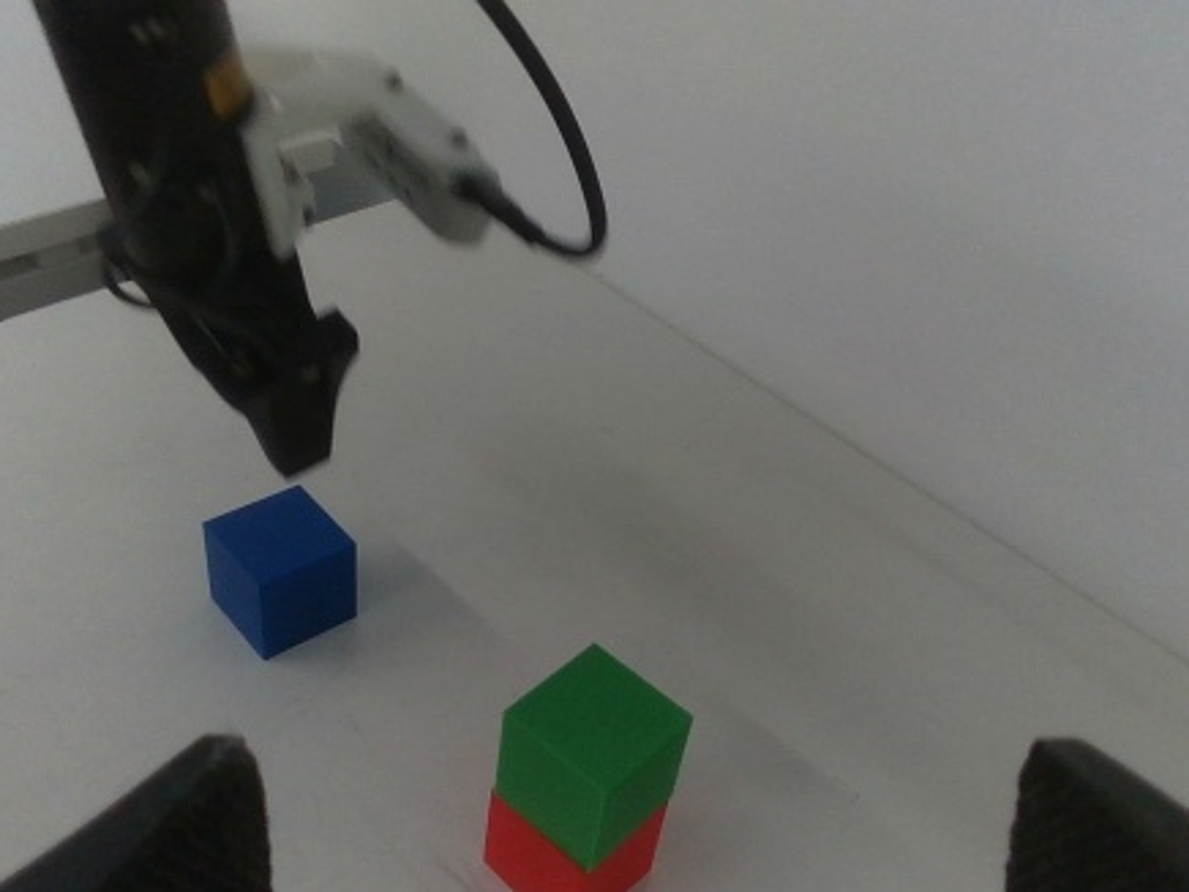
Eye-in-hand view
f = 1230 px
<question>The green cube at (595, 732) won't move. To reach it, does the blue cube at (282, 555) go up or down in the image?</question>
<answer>down</answer>
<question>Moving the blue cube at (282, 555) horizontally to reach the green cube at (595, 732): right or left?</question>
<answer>right</answer>
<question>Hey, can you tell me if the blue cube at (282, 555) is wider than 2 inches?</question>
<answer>yes</answer>
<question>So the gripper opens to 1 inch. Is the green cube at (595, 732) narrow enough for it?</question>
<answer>no</answer>
